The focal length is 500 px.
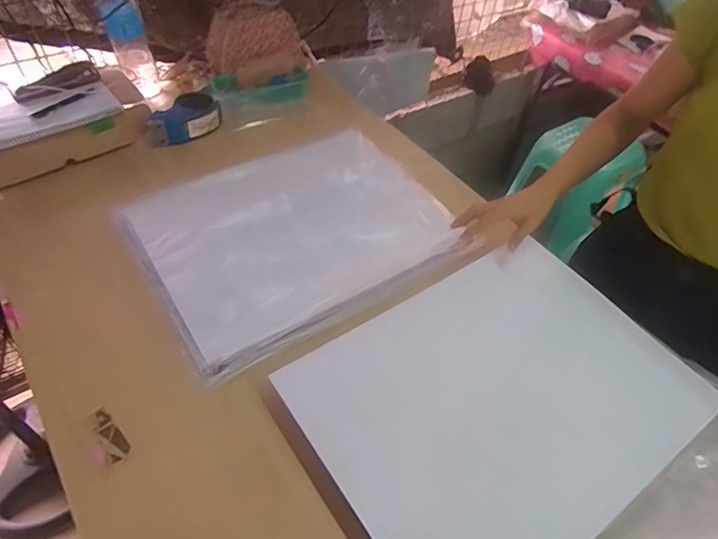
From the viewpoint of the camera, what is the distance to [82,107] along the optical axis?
104.1 centimetres

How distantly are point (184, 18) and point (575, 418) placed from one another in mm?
1204

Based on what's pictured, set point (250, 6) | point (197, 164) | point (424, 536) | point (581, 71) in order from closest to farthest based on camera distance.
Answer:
point (424, 536)
point (197, 164)
point (250, 6)
point (581, 71)

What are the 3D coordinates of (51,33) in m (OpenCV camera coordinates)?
(-0.689, -0.530, 1.129)

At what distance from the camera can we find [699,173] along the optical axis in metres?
0.653

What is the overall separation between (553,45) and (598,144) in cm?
139.0

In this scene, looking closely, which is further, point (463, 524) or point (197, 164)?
point (197, 164)

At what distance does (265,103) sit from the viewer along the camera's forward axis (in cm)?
119.8

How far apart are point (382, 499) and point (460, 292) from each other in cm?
33.4

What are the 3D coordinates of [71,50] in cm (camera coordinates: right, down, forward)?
(-66.6, -50.7, 116.6)

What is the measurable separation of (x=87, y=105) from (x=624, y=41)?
1939mm

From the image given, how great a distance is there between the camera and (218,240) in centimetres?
87.5

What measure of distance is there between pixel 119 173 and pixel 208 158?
0.184 m

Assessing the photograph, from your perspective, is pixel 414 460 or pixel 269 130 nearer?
pixel 414 460

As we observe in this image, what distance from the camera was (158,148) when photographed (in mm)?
1087

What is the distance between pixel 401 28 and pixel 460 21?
0.251 m

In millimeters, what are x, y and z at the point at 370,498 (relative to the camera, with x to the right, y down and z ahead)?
(14, 274, 595)

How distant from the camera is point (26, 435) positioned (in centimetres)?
149.5

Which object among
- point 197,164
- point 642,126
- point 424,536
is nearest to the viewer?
point 424,536

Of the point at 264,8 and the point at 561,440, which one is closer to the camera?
the point at 561,440

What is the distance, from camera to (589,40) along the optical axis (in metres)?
1.873

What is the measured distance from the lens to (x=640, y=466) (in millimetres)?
615

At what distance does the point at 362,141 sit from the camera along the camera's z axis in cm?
108.9
